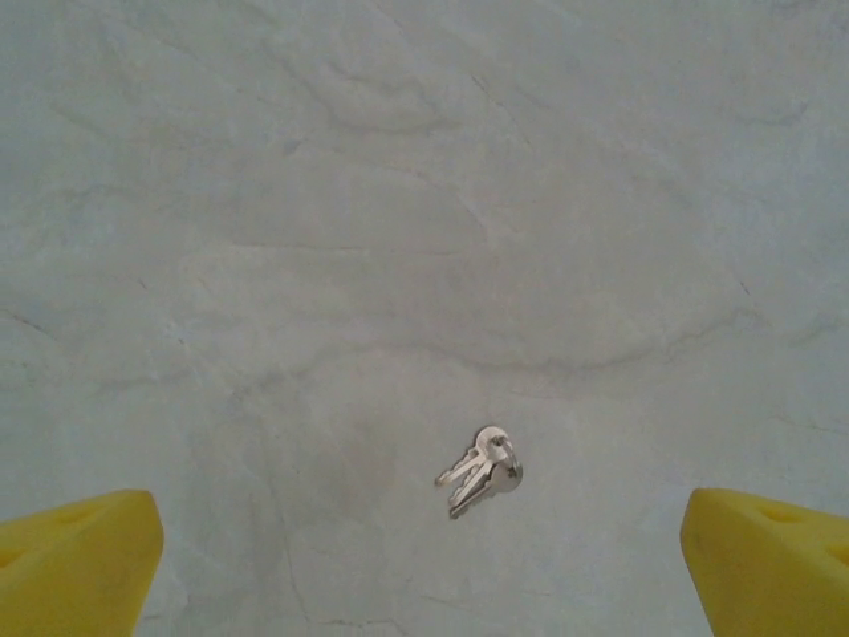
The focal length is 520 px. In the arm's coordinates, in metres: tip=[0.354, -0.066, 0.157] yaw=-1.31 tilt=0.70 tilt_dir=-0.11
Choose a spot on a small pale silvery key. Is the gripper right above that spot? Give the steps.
Small pale silvery key: pixel (491, 454)
Where the gripper would land: (324, 462)
Error right in the picture ≈ 0.076 m
Error up in the picture ≈ 0.001 m
Picture right, in the arm's axes = (cos(yaw), sin(yaw)) = (cos(-1.31), sin(-1.31)) = (0.258, -0.966)
Picture up, in the arm's axes = (-sin(yaw), cos(yaw)) = (0.966, 0.258)
Move = error right × picture right + error up × picture up = 0.076 × (0.258, -0.966) + 0.001 × (0.966, 0.258) = (0.021, -0.073) m
New position = tip + move = (0.354, -0.066) + (0.021, -0.073) = (0.375, -0.139) m
Length of the move = √(0.021² + (-0.073)²) = 0.076 m
Lined up (within 0.02 m)? 0.076 ≥ 0.02, so no
